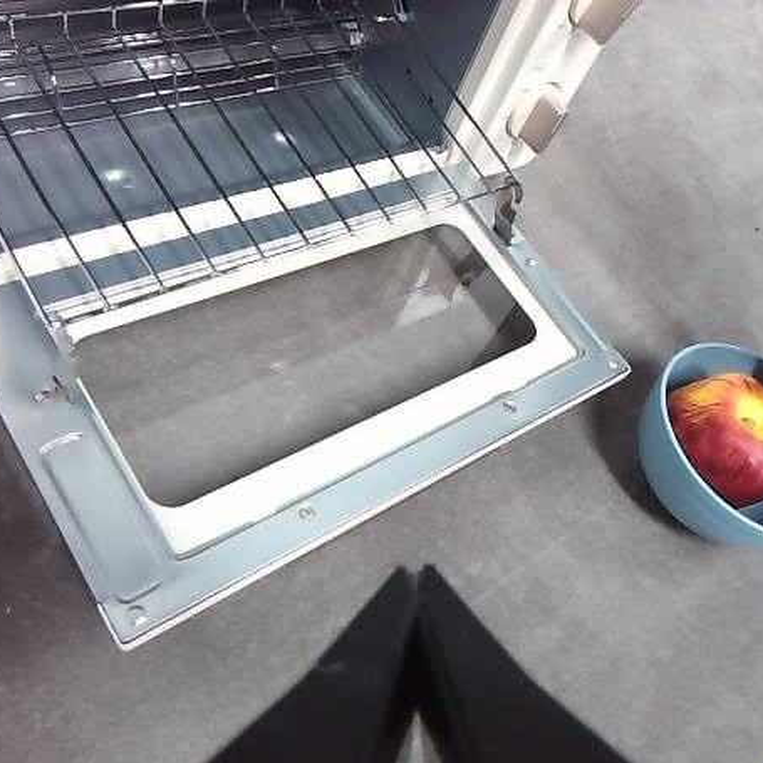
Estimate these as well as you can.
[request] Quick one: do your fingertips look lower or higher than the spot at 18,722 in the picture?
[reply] higher
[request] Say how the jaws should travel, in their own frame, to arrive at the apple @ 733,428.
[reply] right 0.163 m, down 0.080 m, forward 0.262 m
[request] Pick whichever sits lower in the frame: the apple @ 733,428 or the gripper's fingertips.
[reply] the gripper's fingertips
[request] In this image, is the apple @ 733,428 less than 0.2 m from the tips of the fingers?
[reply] no
